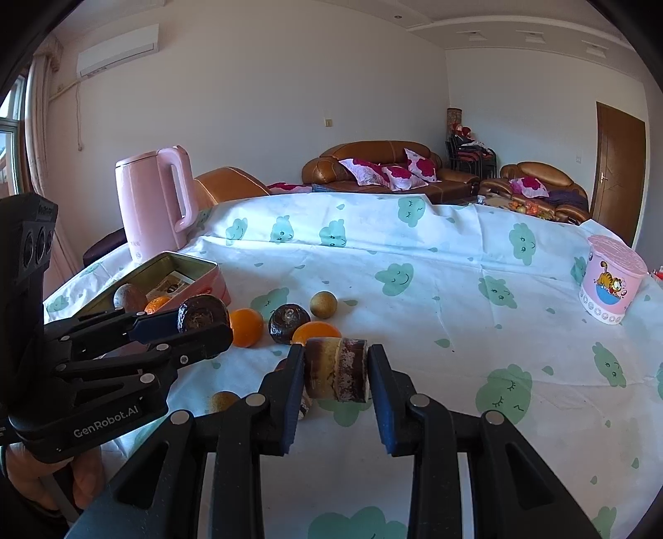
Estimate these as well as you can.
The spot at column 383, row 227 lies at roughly 1.2 ft from the camera.
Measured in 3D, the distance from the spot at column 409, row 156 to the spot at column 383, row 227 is 9.3 ft.
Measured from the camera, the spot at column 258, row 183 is 3.8 ft away.
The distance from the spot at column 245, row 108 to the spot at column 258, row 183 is 4.6 ft.
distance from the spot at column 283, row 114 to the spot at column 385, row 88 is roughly 5.0 ft
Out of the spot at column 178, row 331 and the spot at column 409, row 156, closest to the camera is the spot at column 178, row 331.
